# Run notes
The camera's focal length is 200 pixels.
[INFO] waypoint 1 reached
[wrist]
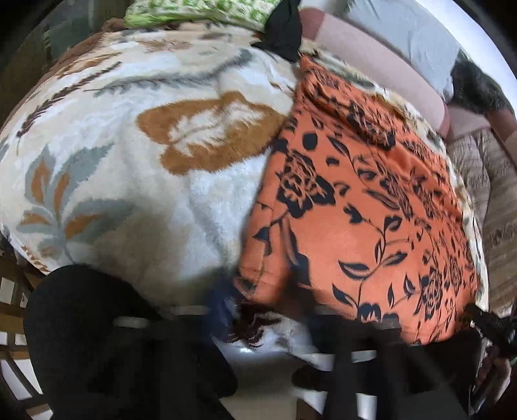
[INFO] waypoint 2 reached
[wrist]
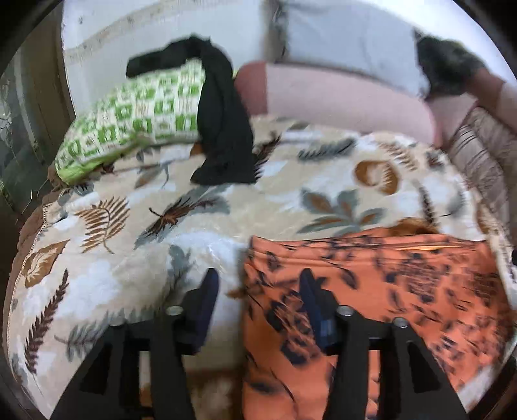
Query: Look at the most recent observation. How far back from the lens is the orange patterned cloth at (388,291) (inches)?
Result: 7.1 in.
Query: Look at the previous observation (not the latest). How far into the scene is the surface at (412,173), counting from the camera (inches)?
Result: 9.3 in.
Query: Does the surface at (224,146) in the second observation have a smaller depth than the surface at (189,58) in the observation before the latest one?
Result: No.
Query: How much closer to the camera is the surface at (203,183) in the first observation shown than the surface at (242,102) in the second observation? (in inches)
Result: 10.9 in.
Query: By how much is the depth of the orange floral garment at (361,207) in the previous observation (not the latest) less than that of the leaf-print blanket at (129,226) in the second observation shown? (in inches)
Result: 4.2 in.
